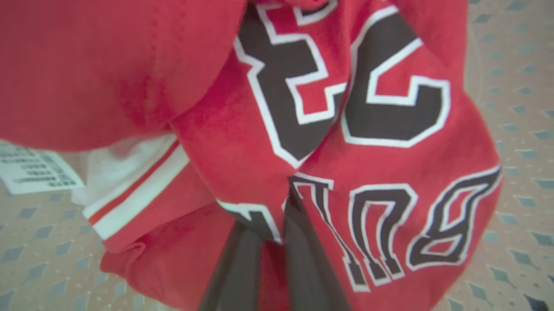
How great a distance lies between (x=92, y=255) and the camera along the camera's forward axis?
144 millimetres

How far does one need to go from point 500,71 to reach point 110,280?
0.360 meters

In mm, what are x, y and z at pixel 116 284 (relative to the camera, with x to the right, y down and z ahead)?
(-115, 84, 143)

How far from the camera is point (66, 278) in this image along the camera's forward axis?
0.411 feet

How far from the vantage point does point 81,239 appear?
142mm

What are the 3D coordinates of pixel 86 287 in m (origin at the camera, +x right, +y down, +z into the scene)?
(-0.127, 0.079, 0.130)

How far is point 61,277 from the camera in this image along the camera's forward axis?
123 mm

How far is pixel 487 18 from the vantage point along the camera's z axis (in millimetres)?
160

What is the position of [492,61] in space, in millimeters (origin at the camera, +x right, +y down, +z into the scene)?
(187, -92, 176)

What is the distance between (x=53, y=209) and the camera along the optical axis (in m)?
0.134

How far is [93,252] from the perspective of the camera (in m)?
0.145

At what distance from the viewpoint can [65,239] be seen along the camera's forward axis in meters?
0.136

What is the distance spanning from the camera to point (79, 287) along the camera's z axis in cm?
12.8
